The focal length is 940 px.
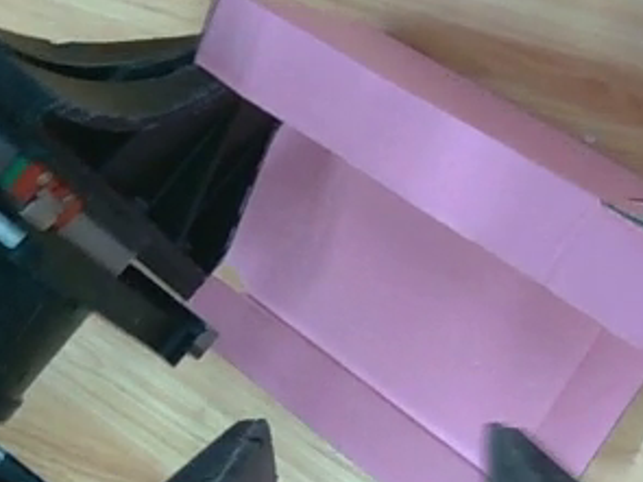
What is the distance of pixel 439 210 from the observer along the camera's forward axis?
0.735ft

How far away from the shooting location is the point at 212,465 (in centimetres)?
11.7

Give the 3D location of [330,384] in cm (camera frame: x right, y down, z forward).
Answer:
(0.3, 4.8, 31.1)

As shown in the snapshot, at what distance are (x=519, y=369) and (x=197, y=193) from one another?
0.382ft

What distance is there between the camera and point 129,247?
0.230 m

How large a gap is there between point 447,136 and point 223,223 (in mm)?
89

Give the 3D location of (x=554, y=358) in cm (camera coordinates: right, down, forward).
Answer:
(7.5, 3.8, 29.3)

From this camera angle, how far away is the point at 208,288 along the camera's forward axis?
1.091 ft

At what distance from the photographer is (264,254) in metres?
0.355

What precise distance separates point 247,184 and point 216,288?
57 mm

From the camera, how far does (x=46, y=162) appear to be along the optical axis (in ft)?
0.661

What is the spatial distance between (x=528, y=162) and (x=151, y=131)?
96 mm

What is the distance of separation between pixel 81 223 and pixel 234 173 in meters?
0.083

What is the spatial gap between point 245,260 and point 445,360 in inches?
3.59

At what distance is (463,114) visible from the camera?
0.235m

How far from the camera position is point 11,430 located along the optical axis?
499mm

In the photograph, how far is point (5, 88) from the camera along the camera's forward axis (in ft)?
0.669

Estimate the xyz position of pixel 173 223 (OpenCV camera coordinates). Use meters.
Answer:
(-0.041, -0.004, 0.268)
